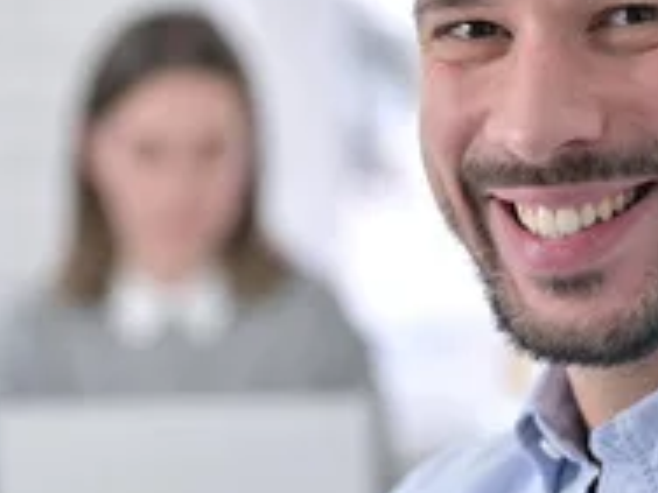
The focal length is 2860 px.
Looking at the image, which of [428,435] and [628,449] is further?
[428,435]

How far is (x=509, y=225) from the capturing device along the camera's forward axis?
4.38ft

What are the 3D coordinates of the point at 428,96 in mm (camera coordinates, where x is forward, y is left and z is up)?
(1352, -47, 71)

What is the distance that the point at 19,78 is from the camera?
4116 mm

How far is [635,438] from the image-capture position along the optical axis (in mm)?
1347

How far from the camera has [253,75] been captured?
4042 millimetres

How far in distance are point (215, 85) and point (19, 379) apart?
442 millimetres

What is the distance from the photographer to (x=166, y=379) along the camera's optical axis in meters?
3.55

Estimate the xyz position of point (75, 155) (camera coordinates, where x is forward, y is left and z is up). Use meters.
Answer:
(3.66, 0.33, 0.12)

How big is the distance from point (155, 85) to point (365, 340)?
1.37ft

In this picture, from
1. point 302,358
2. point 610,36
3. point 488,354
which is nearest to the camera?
point 610,36

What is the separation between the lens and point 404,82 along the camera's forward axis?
427cm

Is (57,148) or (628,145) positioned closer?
(628,145)

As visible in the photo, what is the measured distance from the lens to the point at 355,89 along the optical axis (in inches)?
168

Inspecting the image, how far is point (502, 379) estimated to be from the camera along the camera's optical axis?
420 centimetres

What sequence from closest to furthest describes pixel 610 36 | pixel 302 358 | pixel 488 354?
pixel 610 36 < pixel 302 358 < pixel 488 354

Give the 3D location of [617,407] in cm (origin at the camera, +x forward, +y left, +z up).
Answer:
(139, -14, -8)

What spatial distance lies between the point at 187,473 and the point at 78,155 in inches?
44.4

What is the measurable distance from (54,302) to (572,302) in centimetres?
234

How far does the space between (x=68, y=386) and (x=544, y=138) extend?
2327 mm

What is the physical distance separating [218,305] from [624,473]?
88.0 inches

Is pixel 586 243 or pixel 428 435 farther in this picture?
pixel 428 435

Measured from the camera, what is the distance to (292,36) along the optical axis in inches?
166
